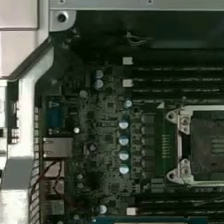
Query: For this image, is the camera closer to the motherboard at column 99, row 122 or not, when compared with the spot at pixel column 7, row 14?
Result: No
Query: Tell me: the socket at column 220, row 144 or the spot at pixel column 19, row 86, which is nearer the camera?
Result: That would be the spot at pixel column 19, row 86.
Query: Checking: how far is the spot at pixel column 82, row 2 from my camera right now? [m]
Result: It's 0.226 m away.
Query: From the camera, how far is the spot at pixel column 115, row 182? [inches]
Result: Close to 14.5 in.
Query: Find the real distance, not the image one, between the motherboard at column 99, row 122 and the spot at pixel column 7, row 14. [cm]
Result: 16.8 cm
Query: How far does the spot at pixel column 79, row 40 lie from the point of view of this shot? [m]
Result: Its depth is about 0.336 m.
